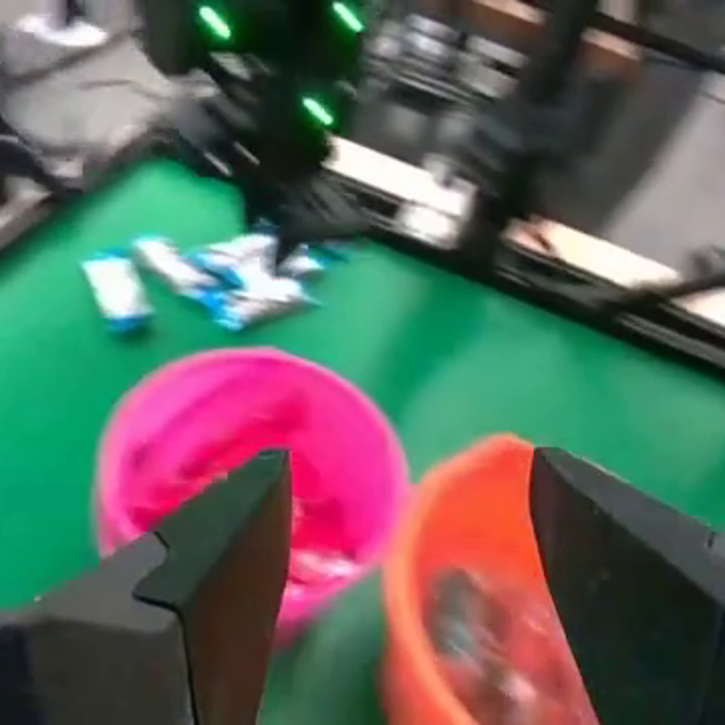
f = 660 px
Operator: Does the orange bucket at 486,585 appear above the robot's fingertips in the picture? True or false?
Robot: False.
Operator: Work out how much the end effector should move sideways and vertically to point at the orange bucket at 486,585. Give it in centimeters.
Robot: To center the orange bucket at 486,585 on the tool axis, the gripper moves 5.4 cm to the right and 16.4 cm down.
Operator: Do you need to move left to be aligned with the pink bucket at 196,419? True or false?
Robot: True.
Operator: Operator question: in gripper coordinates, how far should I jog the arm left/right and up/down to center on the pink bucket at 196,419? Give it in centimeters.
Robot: The in-plane displacement from the gripper axis to the pink bucket at 196,419 amounts to 10.5 cm to the left and 10.0 cm down.
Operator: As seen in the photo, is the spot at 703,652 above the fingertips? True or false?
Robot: False.
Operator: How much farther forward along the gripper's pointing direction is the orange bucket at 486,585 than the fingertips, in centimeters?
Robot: The remaining forward travel before the fingers are even with the orange bucket at 486,585 is 18.1 cm.
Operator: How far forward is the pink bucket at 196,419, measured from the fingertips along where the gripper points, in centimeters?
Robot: Ignoring sideways offset, the pink bucket at 196,419 is ahead of the fingertips along the tool axis by 24.5 cm.
